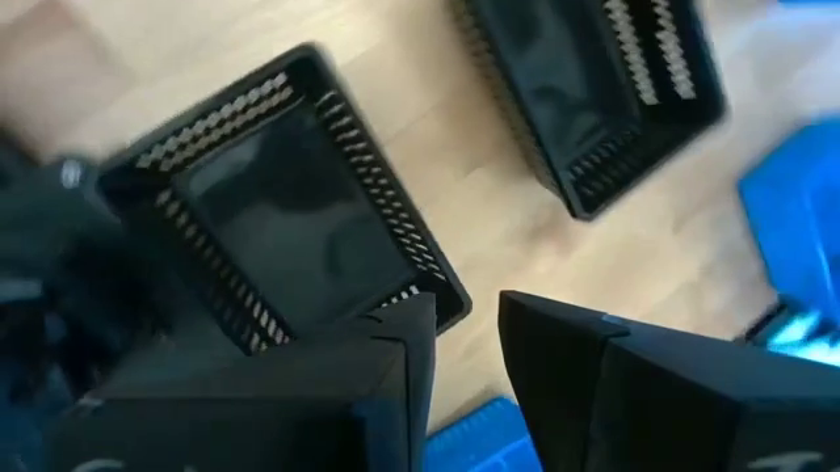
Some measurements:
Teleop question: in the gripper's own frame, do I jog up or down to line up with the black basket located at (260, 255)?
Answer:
Down.
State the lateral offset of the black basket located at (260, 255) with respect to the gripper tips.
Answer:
Left: 4.2 inches.
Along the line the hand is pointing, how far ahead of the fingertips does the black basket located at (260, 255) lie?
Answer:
5.3 inches.
